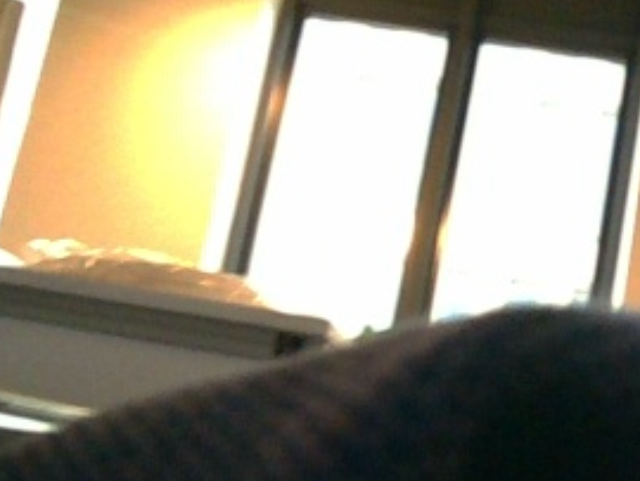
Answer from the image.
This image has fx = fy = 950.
Prompt: The spot at <271, 467> closer than 40 mm to the lens? (yes/no)
Response: No.

Prompt: What's the camera's distance to the spot at <425, 335>?
Response: ~69 mm.

Prompt: Need depth of the spot at <416, 351> from the camera.
Response: ~68 mm.

Prompt: How far off is the spot at <532, 394> from the spot at <416, 351>?
Response: ~9 mm.

Prompt: Can you tell how far the spot at <451, 392> is from the camera?
Response: ~65 mm.

Prompt: Camera distance of the spot at <491, 441>?
Response: ~64 mm.

